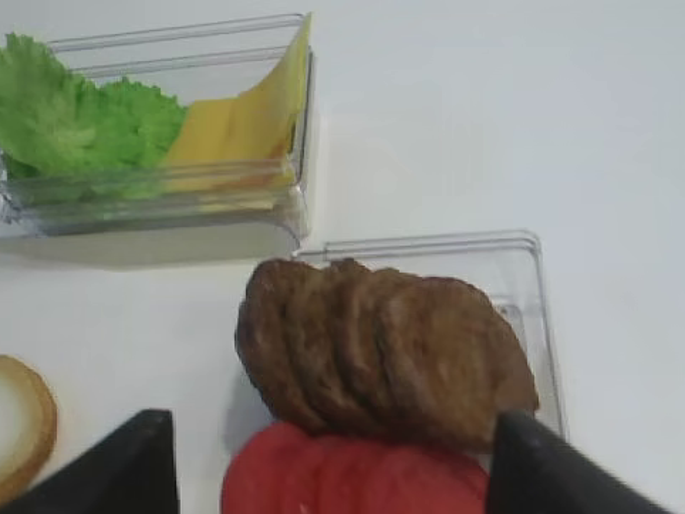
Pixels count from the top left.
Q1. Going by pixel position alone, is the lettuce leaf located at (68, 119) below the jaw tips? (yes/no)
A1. No

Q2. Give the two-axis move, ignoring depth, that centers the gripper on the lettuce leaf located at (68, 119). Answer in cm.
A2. left: 17.3, then up: 2.1

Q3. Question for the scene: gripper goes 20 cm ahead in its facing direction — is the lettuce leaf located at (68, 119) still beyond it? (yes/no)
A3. Yes

